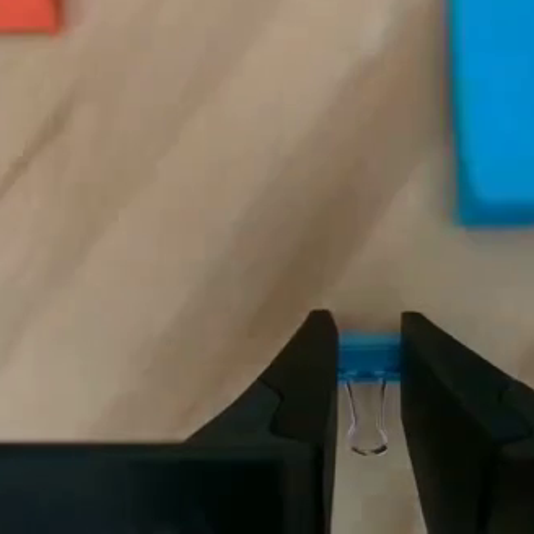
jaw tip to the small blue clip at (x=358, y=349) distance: 0.4 centimetres
